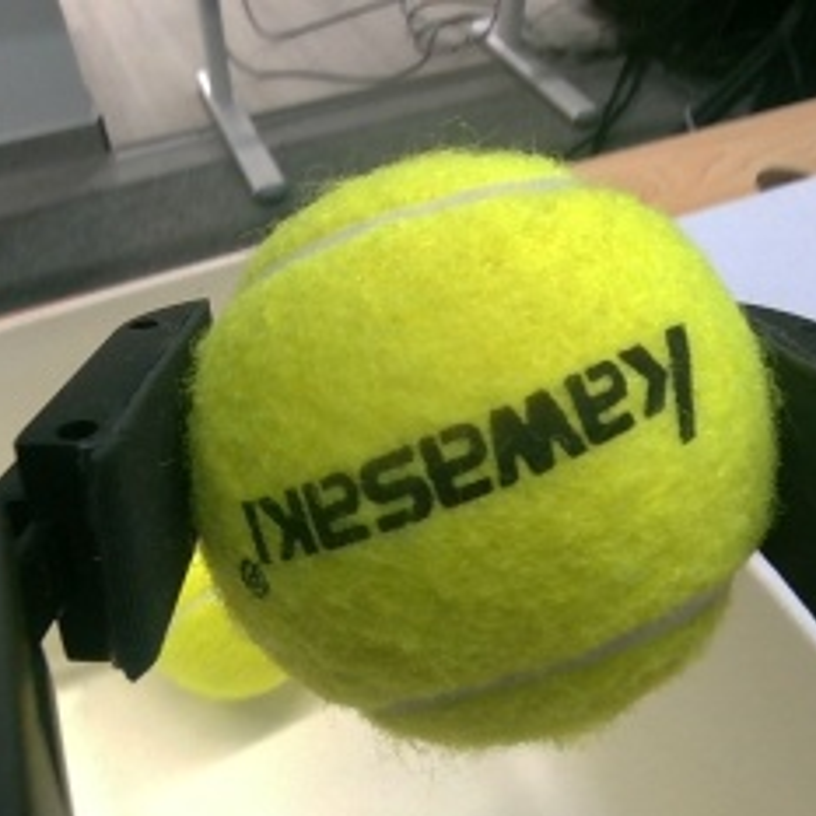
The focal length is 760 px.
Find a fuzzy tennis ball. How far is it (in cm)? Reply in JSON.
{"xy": [485, 450], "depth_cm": 5.7}
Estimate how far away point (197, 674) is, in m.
0.25
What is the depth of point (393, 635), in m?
0.06
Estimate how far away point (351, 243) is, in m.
0.06
